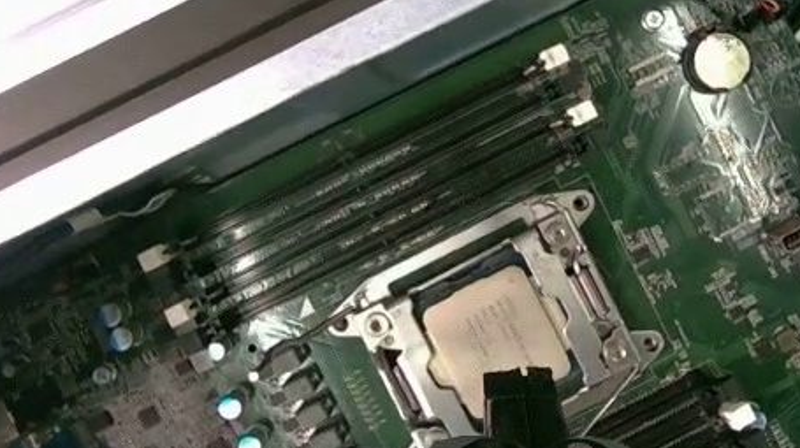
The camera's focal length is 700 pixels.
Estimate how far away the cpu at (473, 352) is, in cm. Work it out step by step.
Real size ≈ 4.6 cm
Edges: (431, 374), (550, 313)
Apparent size = √((550 − 431)² + (374 − 313)²) = 134 px
Depth = focal length × real size / apparent size = 700 × 4.6 / 134 = 24.0 cm
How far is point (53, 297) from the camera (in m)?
0.242
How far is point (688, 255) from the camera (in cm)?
24.7
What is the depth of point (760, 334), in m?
0.248
